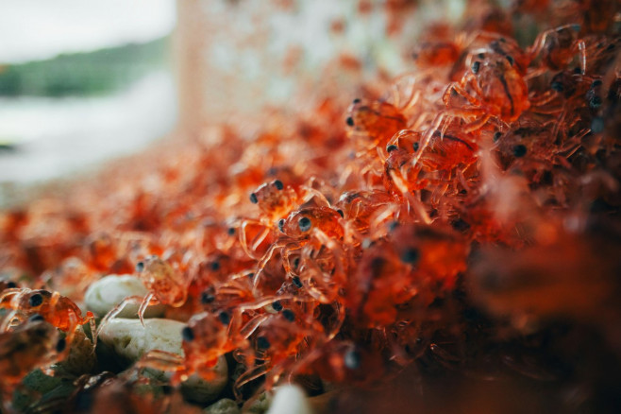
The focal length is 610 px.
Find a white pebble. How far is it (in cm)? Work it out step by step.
Pixel: (160, 340)
Edges: (109, 321), (224, 387)
Apparent span = √((224 - 109)² + (387 - 321)²) = 133 px
Actual span ≈ 1.3 cm
Depth = focal length · actual span / apparent span = 610 · 1.3 / 133 = 6.0 cm
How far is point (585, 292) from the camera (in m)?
0.040
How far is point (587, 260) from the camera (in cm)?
4.0
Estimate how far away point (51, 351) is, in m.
0.051
